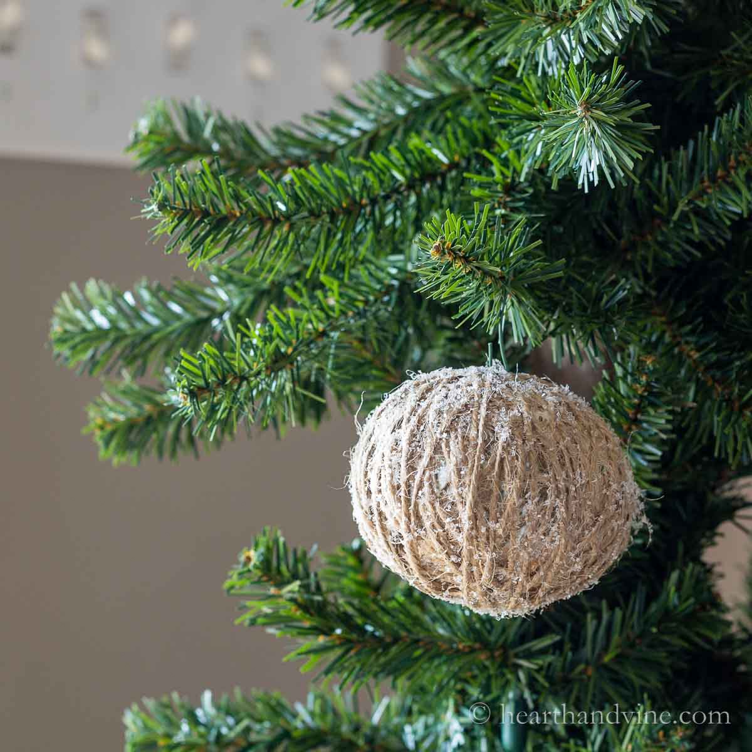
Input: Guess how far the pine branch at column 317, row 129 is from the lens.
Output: 494 mm
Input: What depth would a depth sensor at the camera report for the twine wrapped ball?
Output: 368 mm
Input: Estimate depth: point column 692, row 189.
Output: 397 mm
